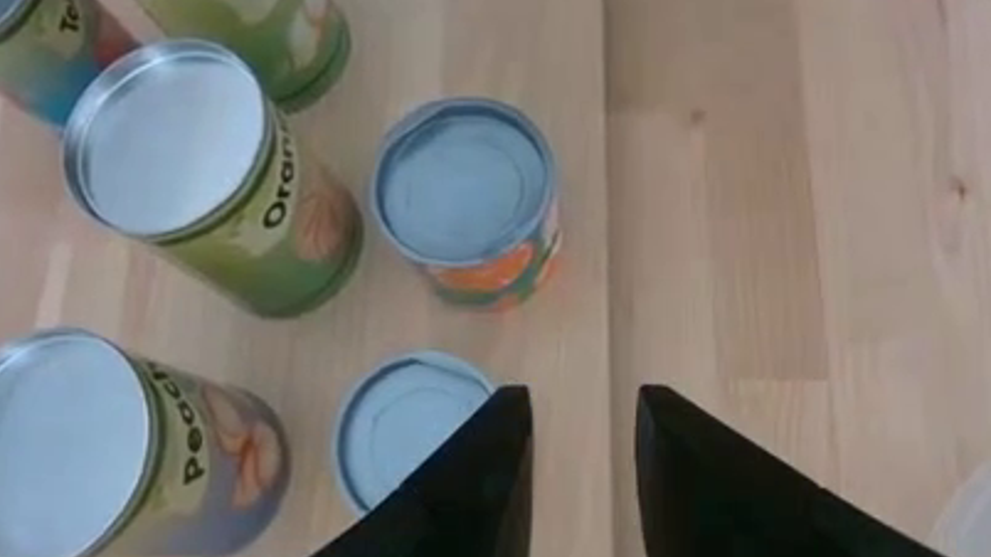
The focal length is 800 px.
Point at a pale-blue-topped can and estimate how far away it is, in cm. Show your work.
Pixel: (412, 430)
Endpoints: (338, 477), (457, 358)
Span in the image = √((457 - 338)² + (477 - 358)²) = 168 px
Real span ≈ 5.9 cm
Depth = focal length · real span / span in the image = 800 · 5.9 / 168 = 28.1 cm
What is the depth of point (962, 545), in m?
0.287
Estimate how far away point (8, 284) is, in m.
0.405
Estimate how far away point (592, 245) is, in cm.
32.3
